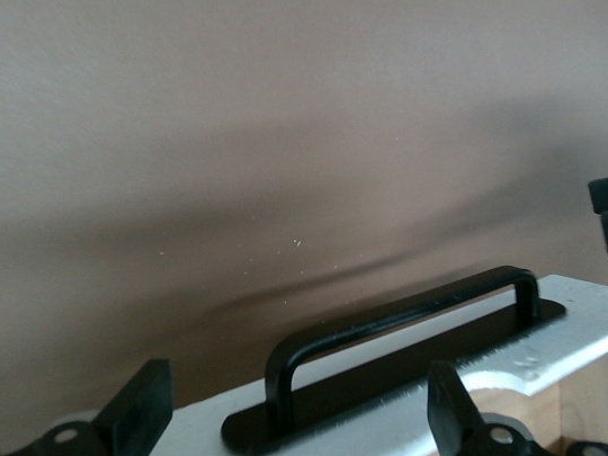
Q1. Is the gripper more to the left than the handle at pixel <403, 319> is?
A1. yep

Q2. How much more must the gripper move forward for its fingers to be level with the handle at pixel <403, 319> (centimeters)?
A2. 7.7 cm in the pointing direction.

